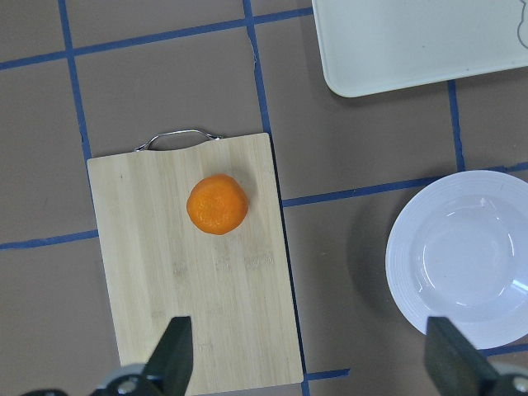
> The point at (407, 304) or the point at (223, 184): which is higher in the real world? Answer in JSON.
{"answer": "point at (223, 184)"}
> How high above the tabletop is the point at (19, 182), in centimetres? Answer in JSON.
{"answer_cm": 0.0}
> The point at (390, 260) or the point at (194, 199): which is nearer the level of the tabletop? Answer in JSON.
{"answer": "point at (390, 260)"}
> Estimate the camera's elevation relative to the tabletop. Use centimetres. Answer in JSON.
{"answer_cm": 50.8}
